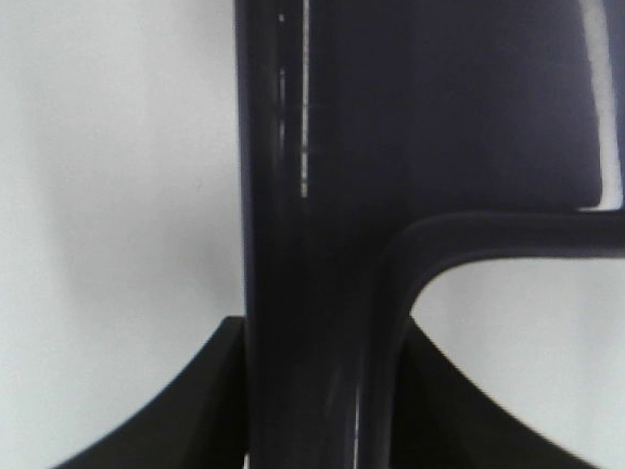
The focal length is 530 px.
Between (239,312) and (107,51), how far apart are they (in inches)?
3.48

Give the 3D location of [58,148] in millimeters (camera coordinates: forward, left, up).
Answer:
(161, 76, 26)

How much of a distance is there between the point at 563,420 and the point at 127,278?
0.157 meters

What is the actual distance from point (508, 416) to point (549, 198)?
79 millimetres

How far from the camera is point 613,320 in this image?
0.180 m

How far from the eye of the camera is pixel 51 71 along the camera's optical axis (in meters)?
0.154

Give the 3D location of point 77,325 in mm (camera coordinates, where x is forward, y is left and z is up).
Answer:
(179, 77, -30)

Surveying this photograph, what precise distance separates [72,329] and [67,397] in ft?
0.085

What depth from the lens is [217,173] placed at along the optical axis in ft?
0.537

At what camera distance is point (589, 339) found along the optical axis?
0.183 meters

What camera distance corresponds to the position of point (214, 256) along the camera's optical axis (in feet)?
0.564

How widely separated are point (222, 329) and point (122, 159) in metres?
0.078

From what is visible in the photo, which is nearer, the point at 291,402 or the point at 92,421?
the point at 291,402

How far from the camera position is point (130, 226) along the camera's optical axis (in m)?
0.169

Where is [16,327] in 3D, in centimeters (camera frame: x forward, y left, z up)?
(17.9, 9.7, -3.0)

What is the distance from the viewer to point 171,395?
85 millimetres

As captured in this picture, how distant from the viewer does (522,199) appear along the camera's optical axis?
0.465 ft

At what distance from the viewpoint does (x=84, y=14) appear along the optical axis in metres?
0.149

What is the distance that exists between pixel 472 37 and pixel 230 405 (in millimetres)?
101

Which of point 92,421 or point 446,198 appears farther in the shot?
point 92,421
